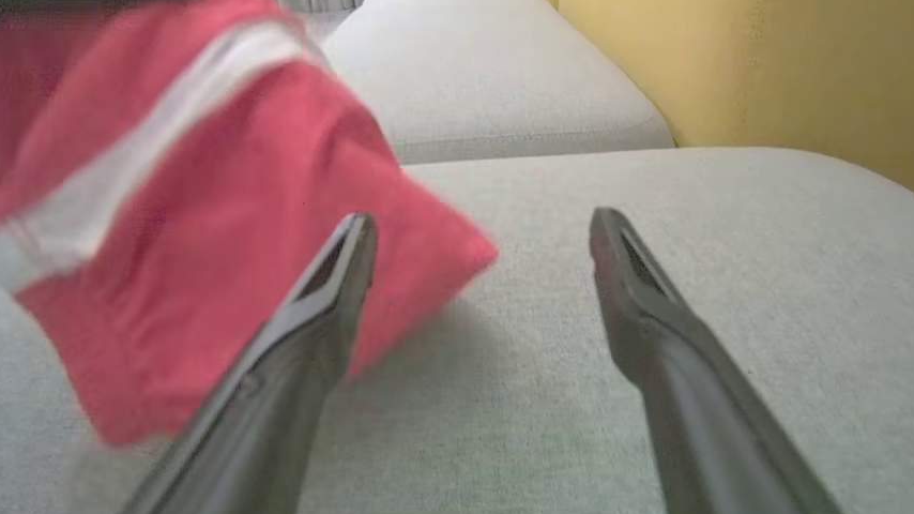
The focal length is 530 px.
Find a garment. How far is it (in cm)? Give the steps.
Pixel: (186, 151)
Opposite edges: (36, 318), (324, 66)
Size in pixels = √((324 − 36)² + (318 − 66)²) = 383 px
Physical size ≈ 13.0 cm
Depth = focal length × physical size ÷ size in pixels = 530 × 13.0 ÷ 383 = 18.0 cm
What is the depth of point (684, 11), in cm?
65.7
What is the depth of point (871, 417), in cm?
21.0
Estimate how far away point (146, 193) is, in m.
0.176
